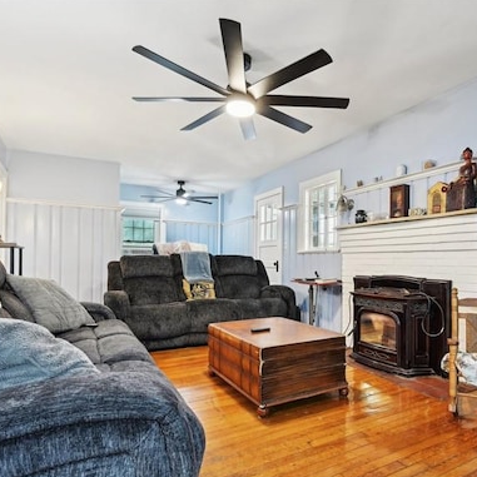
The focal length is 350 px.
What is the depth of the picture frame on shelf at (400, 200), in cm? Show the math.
Opposite edges: (399, 184), (399, 217)
True size ≈ 32.9 cm
Size in the image = 217 - 184 = 33 px
Depth = focal length · true size / size in the image = 350 · 32.9 / 33 = 348.9 cm
